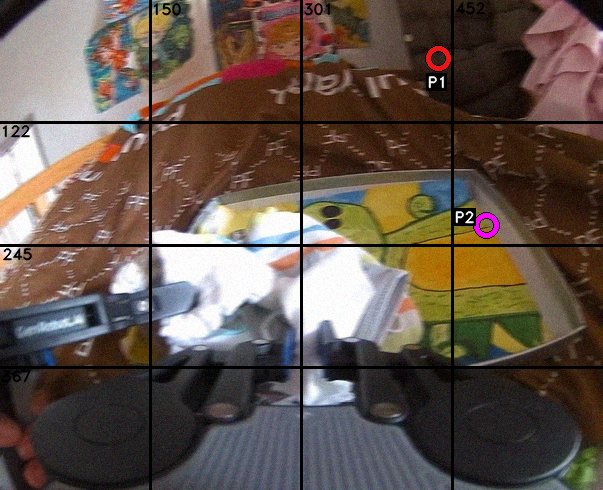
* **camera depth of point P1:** 0.448 metres.
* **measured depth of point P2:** 0.268 metres.
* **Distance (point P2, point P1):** 0.460 metres.
